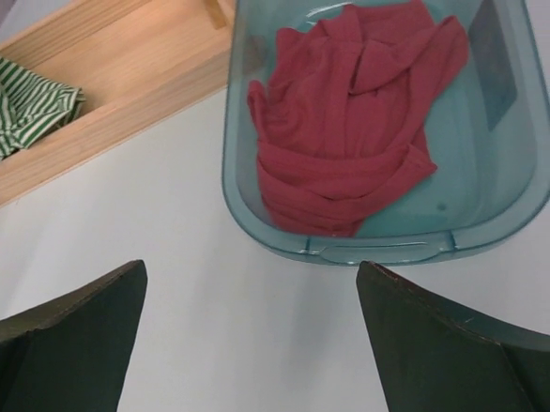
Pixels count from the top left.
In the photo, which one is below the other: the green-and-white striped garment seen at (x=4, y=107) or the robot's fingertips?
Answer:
the robot's fingertips
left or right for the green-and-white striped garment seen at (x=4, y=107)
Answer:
left
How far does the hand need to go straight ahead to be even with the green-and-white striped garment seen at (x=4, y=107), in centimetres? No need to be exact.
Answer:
31 centimetres
